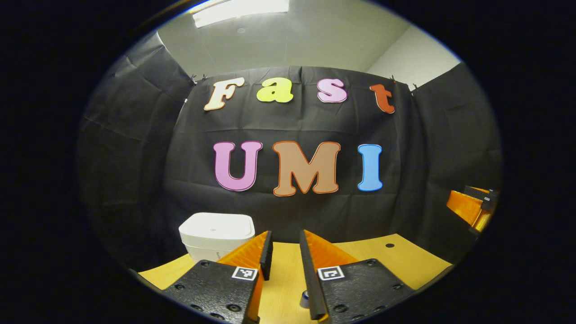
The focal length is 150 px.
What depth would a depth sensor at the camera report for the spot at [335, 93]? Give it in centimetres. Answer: about 69.9cm
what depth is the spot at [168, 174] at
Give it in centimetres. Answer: about 72.8cm
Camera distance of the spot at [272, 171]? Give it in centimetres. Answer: about 68.9cm
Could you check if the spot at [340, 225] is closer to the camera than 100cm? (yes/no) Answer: yes
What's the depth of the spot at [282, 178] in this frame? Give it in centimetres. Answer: about 67.0cm
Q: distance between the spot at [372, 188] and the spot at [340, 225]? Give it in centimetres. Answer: about 27.9cm
